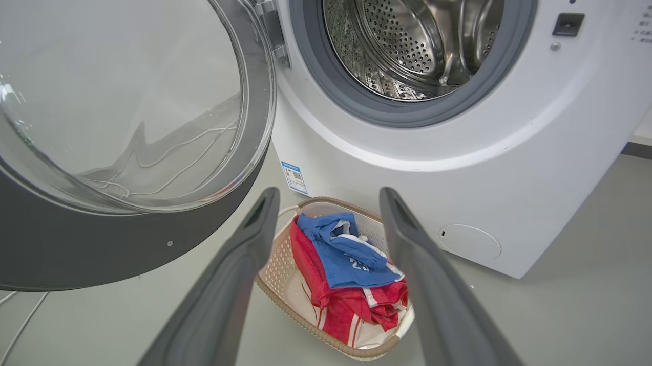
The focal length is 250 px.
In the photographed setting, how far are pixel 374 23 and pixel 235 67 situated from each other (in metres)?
0.498

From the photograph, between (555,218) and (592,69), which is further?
(555,218)

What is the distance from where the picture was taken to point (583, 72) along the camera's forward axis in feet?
0.855

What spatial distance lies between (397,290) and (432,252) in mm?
437

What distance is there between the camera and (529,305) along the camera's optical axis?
0.495 meters

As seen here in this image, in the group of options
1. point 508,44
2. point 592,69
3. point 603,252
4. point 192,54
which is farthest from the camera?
point 603,252

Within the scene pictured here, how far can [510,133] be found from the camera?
34.9 cm

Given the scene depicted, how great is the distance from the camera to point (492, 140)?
1.210ft

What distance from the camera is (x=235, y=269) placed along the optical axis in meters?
0.074

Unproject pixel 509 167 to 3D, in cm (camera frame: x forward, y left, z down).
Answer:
(36.4, -26.7, -2.3)

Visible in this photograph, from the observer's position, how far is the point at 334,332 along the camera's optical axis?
475 millimetres

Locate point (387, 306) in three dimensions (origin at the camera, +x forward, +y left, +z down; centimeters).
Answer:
(46.6, -11.3, 22.8)

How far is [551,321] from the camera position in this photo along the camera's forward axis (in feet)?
1.537

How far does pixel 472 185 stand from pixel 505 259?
0.193 metres

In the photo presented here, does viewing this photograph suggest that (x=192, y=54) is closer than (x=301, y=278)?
Yes

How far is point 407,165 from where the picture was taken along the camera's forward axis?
0.476 metres

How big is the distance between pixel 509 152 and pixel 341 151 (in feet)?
0.962
